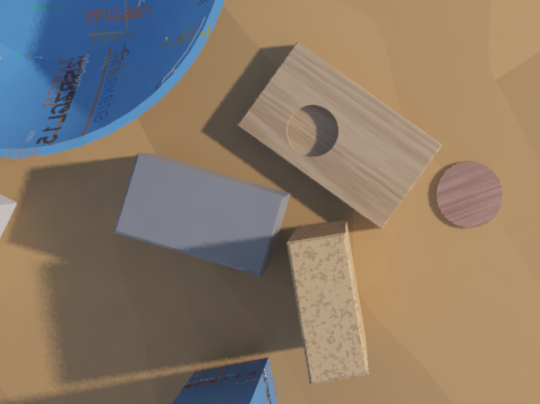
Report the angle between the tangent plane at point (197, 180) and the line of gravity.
89°.
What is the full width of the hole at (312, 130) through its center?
1.9 cm.
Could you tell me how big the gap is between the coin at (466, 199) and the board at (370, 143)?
0.7 cm.
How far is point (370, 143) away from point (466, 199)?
4.2 cm.
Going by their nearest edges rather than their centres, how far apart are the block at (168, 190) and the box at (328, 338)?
0.6 cm.
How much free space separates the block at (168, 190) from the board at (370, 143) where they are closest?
0.9 cm.
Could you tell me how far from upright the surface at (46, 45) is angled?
90°.
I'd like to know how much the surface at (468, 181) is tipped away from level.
0°.
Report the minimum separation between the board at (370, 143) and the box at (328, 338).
0.5 cm.
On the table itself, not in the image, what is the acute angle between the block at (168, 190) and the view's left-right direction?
16°.
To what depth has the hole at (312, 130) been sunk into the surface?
0.5 cm.
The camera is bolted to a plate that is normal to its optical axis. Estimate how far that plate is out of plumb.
84°.
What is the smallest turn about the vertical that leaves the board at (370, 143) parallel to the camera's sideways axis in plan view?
36°.
